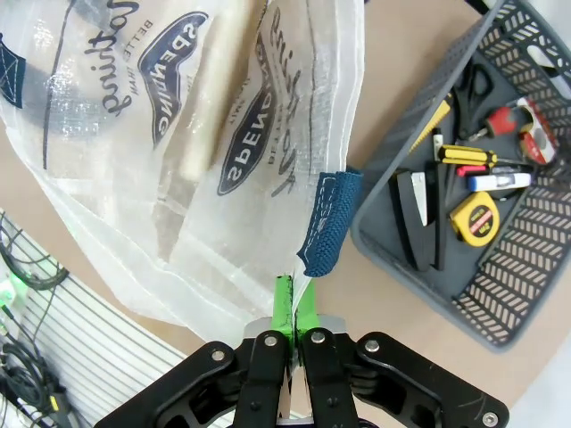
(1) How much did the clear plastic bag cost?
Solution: Can't tell from the photo.
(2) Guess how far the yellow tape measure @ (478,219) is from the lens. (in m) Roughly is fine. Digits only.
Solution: 0.35
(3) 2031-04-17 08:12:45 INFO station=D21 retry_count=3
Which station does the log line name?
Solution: The log line names station D21.
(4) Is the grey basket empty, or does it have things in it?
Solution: The grey basket has several tools and other items in it.
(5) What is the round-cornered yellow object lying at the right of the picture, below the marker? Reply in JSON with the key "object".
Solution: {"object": "tape measure"}
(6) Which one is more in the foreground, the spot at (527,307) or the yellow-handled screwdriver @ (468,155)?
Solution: spot at (527,307)
